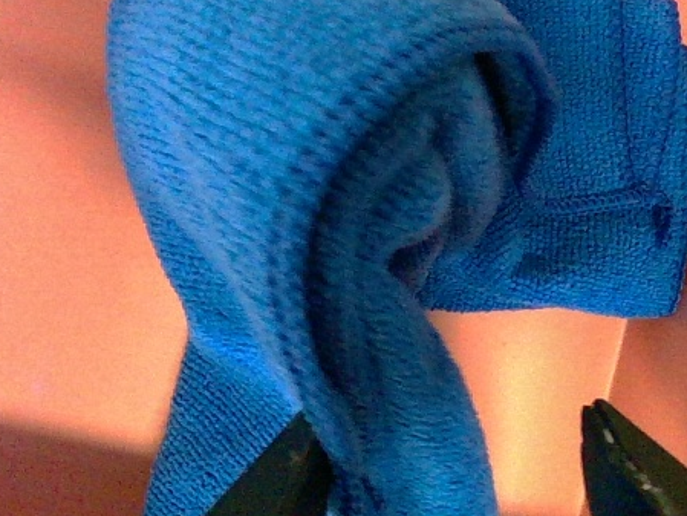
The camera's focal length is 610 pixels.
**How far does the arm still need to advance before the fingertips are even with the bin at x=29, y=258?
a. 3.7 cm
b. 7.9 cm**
b. 7.9 cm

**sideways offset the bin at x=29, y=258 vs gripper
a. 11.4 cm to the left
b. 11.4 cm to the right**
a. 11.4 cm to the left

